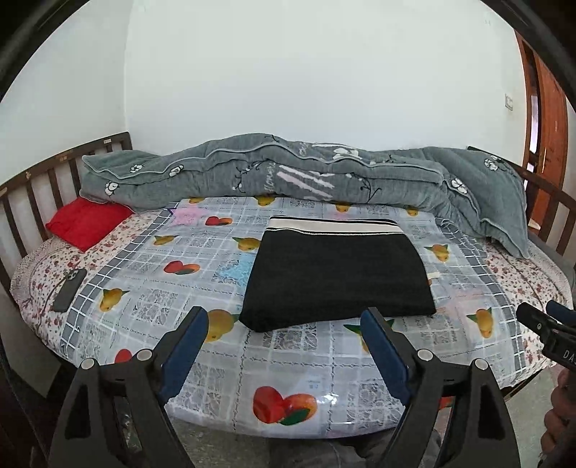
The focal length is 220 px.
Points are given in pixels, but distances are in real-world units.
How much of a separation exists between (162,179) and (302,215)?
534 mm

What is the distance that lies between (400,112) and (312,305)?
0.921 metres

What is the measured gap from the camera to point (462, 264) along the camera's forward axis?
1.415ft

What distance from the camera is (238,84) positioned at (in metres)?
0.761

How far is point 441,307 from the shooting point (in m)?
0.324

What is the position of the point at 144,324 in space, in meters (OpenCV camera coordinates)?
(-0.240, 0.128, 0.309)

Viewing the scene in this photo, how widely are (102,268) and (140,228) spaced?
8.53 inches

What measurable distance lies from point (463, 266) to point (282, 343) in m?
0.482

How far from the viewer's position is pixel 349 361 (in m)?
0.270

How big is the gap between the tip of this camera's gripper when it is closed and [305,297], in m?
0.203

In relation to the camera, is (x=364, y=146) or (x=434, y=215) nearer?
(x=434, y=215)

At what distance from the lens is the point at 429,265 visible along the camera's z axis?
1.455ft

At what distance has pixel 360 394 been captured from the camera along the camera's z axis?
237mm

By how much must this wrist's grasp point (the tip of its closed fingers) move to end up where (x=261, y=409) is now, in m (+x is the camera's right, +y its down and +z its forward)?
(-0.030, 0.170, 0.100)

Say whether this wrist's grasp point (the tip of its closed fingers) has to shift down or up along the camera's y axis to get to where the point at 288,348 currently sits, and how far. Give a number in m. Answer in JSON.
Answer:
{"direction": "down", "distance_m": 0.103}

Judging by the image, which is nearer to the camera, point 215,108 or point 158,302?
point 158,302

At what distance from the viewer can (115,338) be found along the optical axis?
0.283 metres

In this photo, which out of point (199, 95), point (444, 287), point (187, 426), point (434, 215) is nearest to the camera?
point (187, 426)

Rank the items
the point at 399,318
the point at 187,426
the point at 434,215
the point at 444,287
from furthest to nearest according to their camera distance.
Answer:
the point at 434,215 > the point at 444,287 > the point at 399,318 > the point at 187,426

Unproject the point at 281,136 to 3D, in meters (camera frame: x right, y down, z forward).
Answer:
(-0.016, -0.493, 0.877)

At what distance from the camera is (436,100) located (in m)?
0.660

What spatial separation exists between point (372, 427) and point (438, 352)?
6.09 inches

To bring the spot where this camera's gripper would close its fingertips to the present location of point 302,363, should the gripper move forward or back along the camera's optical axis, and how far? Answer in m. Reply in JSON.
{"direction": "forward", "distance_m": 0.140}

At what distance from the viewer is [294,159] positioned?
0.666 meters

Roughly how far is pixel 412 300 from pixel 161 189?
2.715 ft

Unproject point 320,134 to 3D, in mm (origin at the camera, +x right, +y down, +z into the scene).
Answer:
(152, -492, 851)
